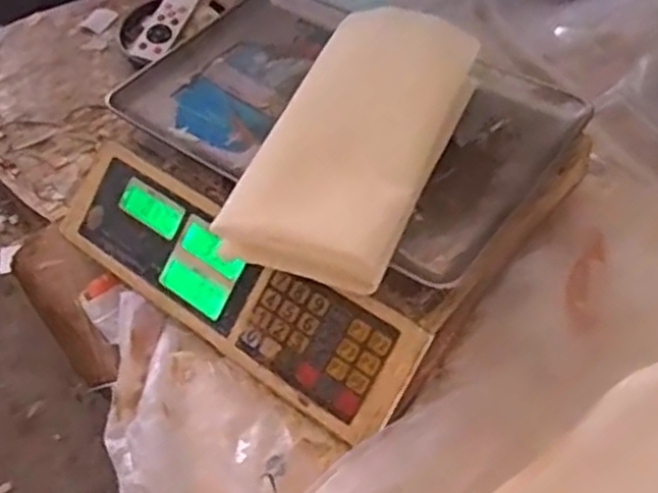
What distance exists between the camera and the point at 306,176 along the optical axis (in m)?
0.489

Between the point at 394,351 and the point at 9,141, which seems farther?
the point at 9,141

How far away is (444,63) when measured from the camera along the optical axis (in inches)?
21.46

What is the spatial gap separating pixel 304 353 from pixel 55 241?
276 millimetres

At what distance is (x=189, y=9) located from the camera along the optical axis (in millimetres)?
849

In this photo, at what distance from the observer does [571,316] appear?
60.2 centimetres

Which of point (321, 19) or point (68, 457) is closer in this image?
point (321, 19)

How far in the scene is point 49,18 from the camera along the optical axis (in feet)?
2.914

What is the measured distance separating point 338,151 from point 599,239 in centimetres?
26.3

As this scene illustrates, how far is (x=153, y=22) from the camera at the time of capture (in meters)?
0.843

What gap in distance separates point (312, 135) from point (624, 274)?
28.7 centimetres

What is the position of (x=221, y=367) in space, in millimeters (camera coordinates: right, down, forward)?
(-84, 94, 566)

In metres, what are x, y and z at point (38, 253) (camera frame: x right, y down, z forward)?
(-0.276, 0.006, 0.675)

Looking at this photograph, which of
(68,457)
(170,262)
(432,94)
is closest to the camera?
(432,94)

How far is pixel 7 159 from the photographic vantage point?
75.8 centimetres

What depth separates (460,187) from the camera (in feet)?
1.851

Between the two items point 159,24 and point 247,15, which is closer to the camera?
point 247,15

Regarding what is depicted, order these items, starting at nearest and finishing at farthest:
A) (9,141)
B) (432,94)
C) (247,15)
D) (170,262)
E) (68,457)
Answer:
(432,94)
(170,262)
(247,15)
(9,141)
(68,457)

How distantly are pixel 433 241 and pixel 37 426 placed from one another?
754mm

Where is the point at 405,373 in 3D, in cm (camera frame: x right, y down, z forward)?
(5.1, 8.6, 50.7)

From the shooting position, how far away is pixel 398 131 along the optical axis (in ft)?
1.632

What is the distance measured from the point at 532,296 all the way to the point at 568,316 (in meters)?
0.032

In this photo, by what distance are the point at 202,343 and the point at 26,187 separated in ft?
0.981
